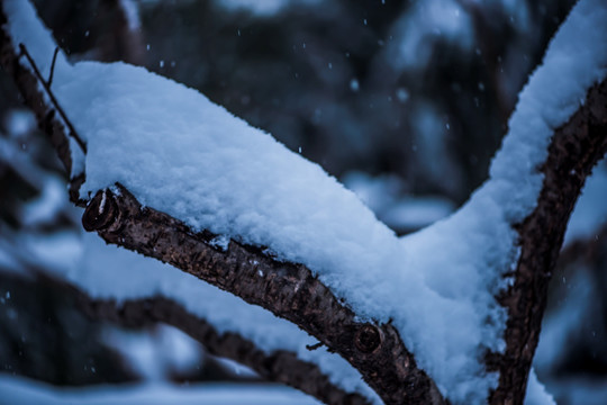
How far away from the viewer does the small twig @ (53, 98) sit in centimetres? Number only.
43.2

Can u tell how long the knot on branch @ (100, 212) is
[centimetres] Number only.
3.2

